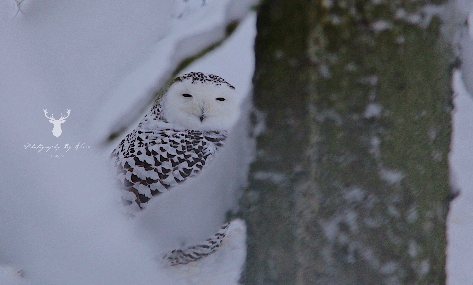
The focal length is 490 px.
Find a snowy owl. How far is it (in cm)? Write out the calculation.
Pixel: (177, 147)
Edges: (164, 258), (204, 73)
Span in pixels = √((204 - 164)² + (258 - 73)²) = 189 px
True span ≈ 43.0 cm
Depth = focal length · true span / span in pixels = 490 · 43.0 / 189 = 111.5 cm
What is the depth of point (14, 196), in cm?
64.7
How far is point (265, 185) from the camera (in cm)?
65.8
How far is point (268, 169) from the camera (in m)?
0.66
